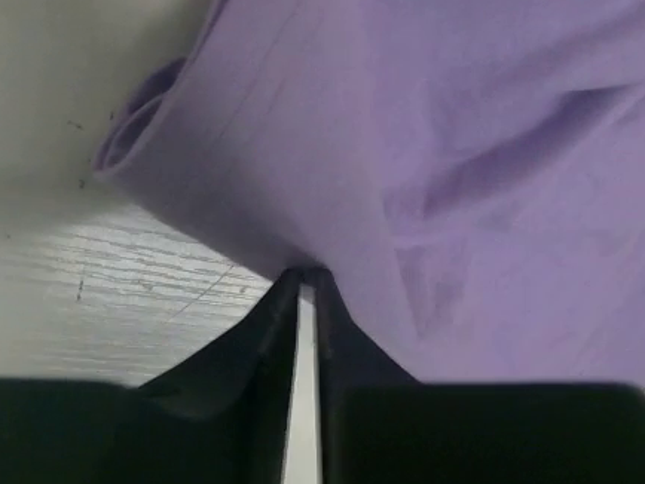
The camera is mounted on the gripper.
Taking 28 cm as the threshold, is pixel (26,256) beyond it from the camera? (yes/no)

No

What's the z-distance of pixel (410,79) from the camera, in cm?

Approximately 16.9 cm

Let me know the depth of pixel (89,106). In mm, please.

Approximately 124 mm

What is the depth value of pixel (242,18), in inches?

Approximately 4.8 in

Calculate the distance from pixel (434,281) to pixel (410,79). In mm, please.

Approximately 90 mm

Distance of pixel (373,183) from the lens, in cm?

Approximately 17.7 cm

